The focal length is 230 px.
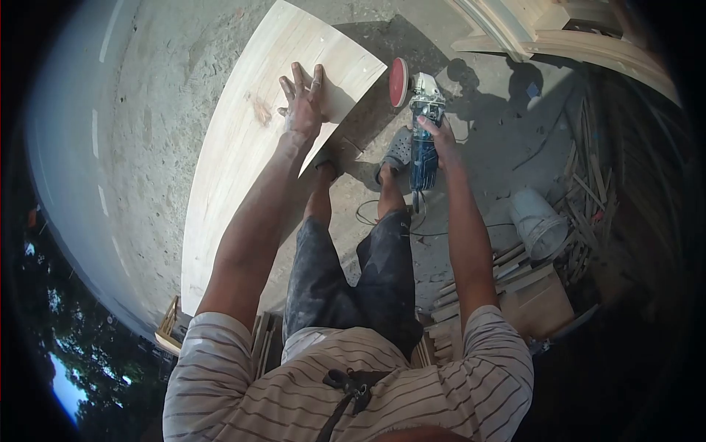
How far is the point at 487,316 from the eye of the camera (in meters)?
0.268

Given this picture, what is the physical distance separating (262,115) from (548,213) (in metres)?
1.355

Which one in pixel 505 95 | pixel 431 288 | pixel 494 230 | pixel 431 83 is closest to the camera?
pixel 431 83

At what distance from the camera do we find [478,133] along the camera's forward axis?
0.928 metres

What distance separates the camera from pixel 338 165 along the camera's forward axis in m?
1.063

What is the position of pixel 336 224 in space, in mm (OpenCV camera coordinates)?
(-97, 42, 1292)

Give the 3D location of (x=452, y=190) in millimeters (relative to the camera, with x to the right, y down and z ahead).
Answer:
(208, -57, 438)

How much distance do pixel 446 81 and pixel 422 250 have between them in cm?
107.8

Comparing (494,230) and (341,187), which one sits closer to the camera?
(341,187)

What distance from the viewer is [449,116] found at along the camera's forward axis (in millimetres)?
844

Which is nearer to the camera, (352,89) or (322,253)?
(352,89)

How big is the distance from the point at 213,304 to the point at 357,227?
3.736 ft

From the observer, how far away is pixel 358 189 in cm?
112.2

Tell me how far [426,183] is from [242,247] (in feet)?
1.279

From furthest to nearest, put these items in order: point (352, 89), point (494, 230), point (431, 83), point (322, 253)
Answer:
point (494, 230)
point (322, 253)
point (352, 89)
point (431, 83)

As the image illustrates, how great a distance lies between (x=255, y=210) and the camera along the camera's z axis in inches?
11.40

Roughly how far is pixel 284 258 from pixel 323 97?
128.9 centimetres

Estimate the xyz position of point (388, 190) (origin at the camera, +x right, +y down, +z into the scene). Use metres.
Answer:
(0.132, -0.100, 0.816)

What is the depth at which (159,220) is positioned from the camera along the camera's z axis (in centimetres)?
138.6

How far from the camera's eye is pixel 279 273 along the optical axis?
161.9cm

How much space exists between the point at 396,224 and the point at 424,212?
687 mm

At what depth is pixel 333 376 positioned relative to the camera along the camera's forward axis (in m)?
0.218

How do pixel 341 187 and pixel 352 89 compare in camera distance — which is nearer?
pixel 352 89
